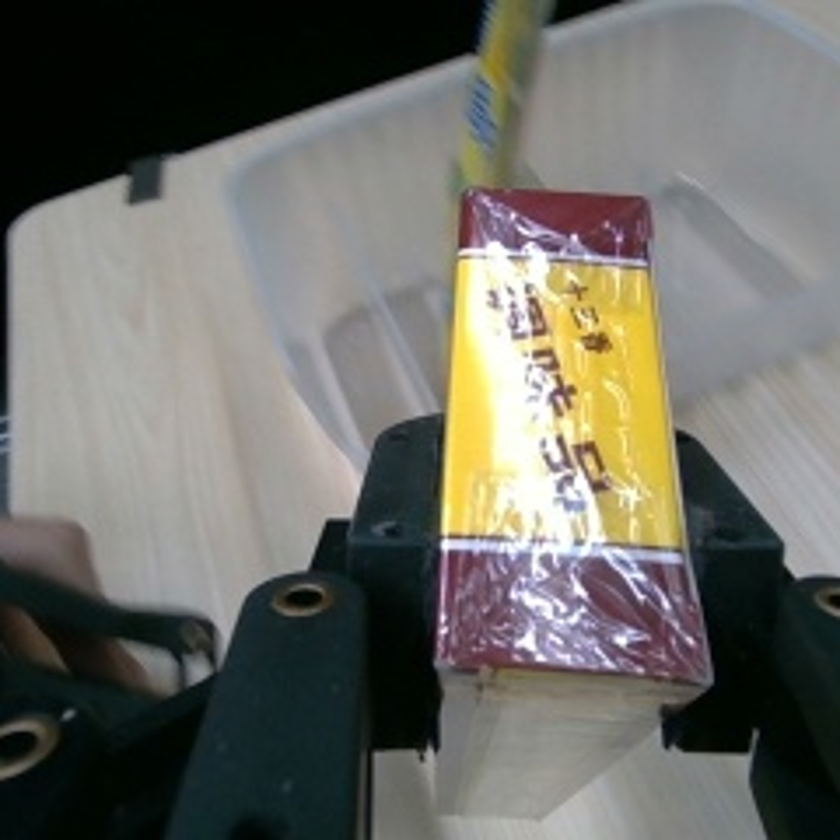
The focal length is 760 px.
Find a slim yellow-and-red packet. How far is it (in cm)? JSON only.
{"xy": [565, 572], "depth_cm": 7.0}
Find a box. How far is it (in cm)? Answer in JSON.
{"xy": [698, 110], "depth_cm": 36.1}
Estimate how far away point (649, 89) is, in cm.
35.1
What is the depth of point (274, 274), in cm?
32.4
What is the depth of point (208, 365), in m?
0.37
